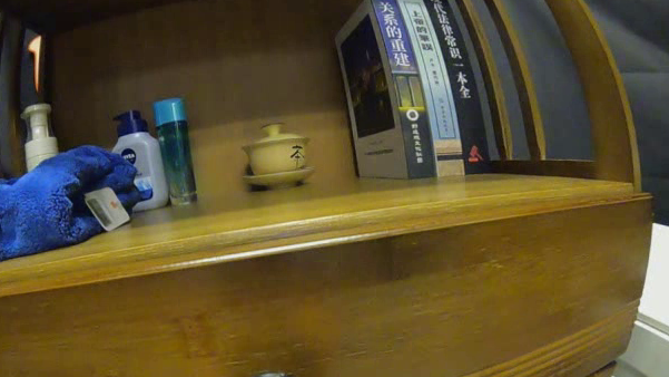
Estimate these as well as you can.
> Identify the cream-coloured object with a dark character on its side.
It is a lidded tea cup sitting on a saucer.
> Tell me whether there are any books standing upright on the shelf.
Yes, there are.
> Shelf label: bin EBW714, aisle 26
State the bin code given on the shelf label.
EBW714
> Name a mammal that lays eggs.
The platypus is a mammal that lays eggs.
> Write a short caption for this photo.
Toiletries, tea ware and books on a wooden shelf
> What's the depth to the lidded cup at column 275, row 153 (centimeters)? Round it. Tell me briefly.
Looks like 42 cm.
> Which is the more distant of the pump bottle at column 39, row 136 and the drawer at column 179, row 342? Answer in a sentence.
My answer is the pump bottle.
